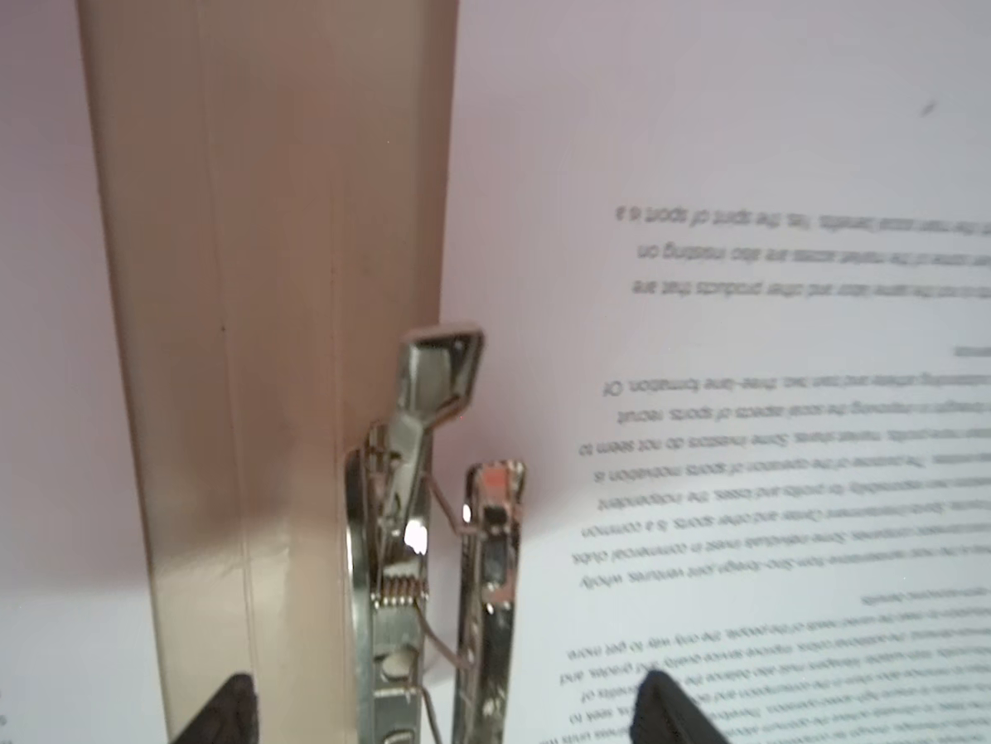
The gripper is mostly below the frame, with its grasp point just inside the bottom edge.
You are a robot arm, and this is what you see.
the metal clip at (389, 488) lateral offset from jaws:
left: 0.3 inches
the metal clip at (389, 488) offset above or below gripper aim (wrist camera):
up: 0.9 inches
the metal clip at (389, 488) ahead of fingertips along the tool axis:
1.1 inches
